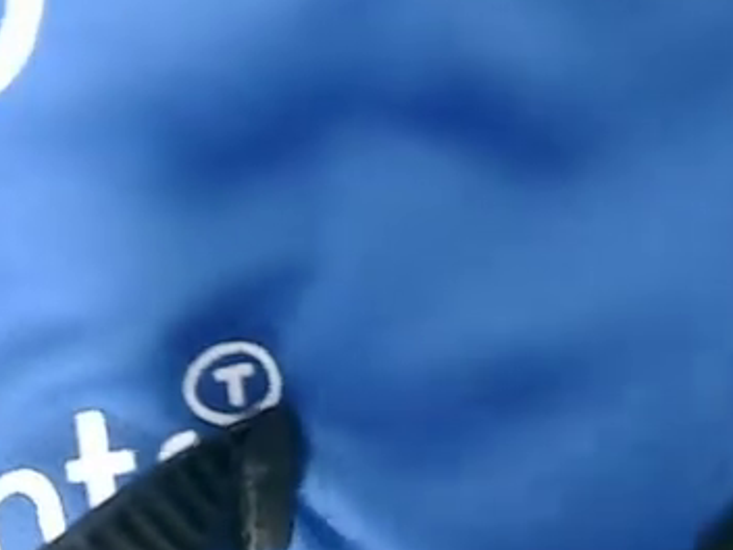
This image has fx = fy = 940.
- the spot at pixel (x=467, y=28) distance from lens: 3.9 inches
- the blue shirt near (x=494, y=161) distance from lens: 4.1 inches
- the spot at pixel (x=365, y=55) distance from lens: 4.0 inches
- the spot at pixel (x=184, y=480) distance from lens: 4.4 inches
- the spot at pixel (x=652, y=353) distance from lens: 4.2 inches
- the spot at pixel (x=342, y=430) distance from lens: 4.5 inches
